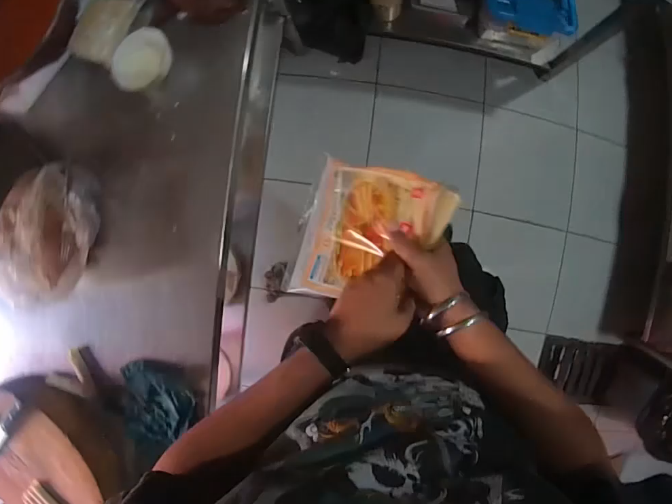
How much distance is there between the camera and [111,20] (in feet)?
1.752

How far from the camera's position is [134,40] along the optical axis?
1.714ft

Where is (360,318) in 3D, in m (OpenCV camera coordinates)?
(0.027, 0.070, 0.438)

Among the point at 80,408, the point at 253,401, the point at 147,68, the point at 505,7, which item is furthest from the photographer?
the point at 505,7

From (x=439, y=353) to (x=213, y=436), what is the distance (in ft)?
0.939

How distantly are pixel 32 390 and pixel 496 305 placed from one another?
87.8 cm

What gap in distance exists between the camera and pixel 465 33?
3.879 ft

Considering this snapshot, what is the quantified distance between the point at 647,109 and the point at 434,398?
1.474 metres

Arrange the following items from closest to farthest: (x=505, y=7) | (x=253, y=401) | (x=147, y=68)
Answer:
1. (x=253, y=401)
2. (x=147, y=68)
3. (x=505, y=7)

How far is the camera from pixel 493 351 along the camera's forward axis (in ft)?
1.388

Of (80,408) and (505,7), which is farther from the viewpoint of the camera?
(505,7)

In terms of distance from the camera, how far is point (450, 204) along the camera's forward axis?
0.470 m

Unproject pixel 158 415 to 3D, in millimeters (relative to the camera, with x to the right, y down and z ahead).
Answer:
(-294, 273, 618)

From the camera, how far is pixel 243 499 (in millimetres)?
252

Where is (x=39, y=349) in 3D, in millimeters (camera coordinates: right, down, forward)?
(-570, 181, 644)

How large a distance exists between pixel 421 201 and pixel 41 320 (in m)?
0.698

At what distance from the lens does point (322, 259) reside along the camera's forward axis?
614mm

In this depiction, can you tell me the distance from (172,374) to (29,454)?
376mm

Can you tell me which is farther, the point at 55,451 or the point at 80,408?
the point at 80,408

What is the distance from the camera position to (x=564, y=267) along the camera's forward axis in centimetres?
135.5

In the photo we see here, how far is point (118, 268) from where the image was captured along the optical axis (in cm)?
61.6

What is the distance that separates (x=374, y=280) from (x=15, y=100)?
2.122 ft
